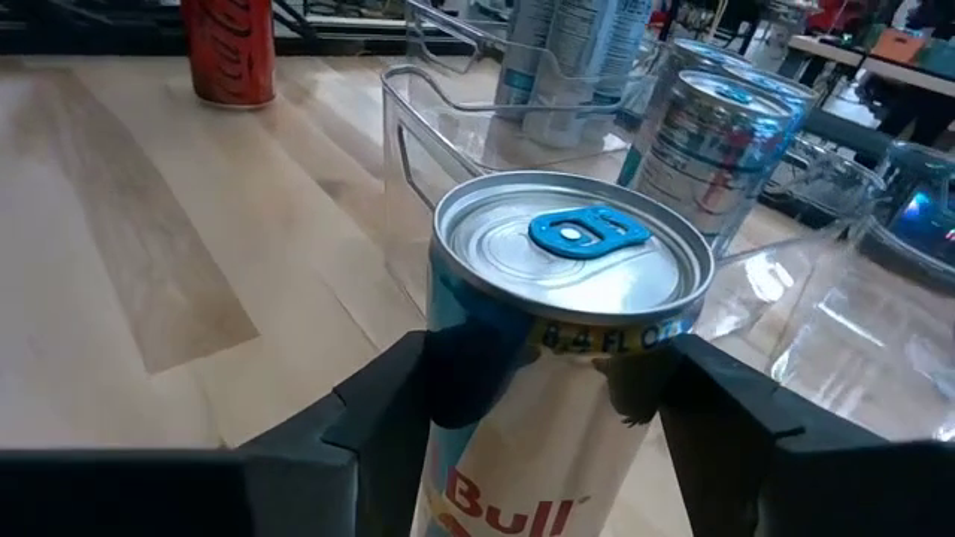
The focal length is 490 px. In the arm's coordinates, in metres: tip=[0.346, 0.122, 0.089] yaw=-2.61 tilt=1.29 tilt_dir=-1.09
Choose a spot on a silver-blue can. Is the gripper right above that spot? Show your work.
Silver-blue can: at (560, 343)
Where the gripper would land: (529, 353)
Offset right in the image: about -0.003 m
Offset up in the image: about -0.023 m (measured in the arm's xy plane; from this camera angle, the point appears above the landing spot)
Image right, in the arm's axes = (cos(yaw), sin(yaw)) = (cos(-2.61), sin(-2.61)) = (-0.862, -0.507)
Image up, in the arm's axes = (-sin(yaw), cos(yaw)) = (0.507, -0.862)
Move = offset right * image right + offset up * image up = -0.003 * (-0.862, -0.507) + (-0.023) * (0.507, -0.862) = (-0.009, 0.021) m
New position = tip + move = (0.346, 0.122) + (-0.009, 0.021) = (0.337, 0.143) m
Distance to move = sqrt((-0.009)^2 + 0.021^2) = 0.023 m
Lined up (within 0.02 m)? 0.023 >= 0.02, so no
